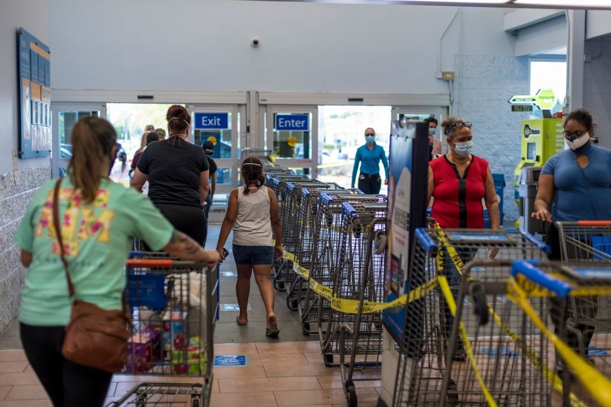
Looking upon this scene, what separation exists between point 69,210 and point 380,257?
244 cm

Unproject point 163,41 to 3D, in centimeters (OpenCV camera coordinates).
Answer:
(-267, -306, 1345)

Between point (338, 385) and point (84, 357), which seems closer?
point (84, 357)

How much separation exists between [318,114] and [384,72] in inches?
61.8

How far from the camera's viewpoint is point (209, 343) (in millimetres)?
3371

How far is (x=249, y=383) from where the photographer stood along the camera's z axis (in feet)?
15.4

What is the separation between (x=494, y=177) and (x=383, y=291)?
8.28m

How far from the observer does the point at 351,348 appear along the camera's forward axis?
5.30 m

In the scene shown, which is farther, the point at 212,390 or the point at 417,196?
the point at 212,390

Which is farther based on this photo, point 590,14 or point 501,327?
point 590,14

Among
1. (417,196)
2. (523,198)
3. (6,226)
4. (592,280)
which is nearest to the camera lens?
(592,280)

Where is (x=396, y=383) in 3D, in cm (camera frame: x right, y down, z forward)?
(44, 86, 342)

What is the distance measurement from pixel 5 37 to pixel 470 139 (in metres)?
3.91

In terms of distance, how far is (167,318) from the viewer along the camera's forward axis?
336 cm

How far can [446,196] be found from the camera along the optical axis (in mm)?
4871

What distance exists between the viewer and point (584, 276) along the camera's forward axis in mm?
2227

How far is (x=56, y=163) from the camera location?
44.5ft

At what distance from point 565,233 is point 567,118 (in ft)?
3.27

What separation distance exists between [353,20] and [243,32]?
2182mm

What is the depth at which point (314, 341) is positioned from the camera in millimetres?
5793

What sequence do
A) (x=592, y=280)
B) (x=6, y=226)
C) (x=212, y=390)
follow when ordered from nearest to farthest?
(x=592, y=280) → (x=212, y=390) → (x=6, y=226)

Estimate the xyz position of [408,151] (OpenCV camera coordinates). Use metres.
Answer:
(0.50, -0.25, 3.45)

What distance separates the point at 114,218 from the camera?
8.34 feet
